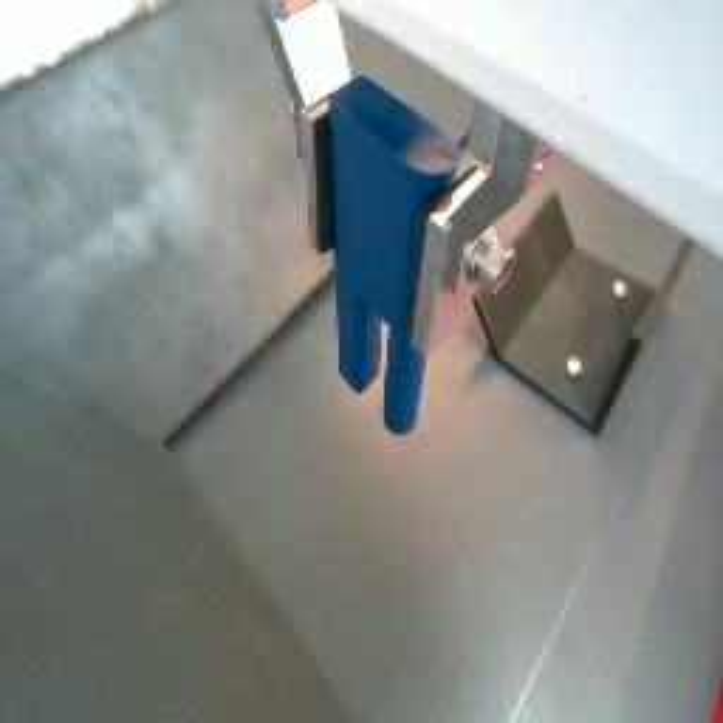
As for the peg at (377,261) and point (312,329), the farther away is point (312,329).
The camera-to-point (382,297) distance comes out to 144 mm.
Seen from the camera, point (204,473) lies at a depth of 314 mm.
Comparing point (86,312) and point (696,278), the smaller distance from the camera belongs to point (86,312).
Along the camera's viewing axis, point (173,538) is 255 mm out.
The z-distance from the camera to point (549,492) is 284 mm.
